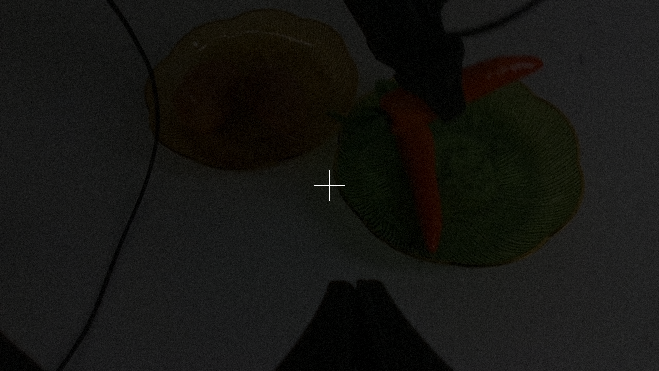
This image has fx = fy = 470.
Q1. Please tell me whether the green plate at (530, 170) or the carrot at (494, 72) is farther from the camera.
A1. The green plate.

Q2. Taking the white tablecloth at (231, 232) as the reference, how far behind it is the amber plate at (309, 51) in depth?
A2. 9.7 centimetres.

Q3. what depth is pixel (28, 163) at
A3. 56.4 centimetres.

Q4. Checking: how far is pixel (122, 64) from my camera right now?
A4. 63.9 centimetres.

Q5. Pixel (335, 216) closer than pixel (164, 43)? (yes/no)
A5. Yes.

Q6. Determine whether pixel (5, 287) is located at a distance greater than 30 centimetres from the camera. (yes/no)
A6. Yes.

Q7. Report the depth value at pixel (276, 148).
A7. 52.6 centimetres.

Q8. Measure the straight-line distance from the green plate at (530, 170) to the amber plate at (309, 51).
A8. 30.3 centimetres.

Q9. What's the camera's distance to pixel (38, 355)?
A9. 44.6 centimetres.

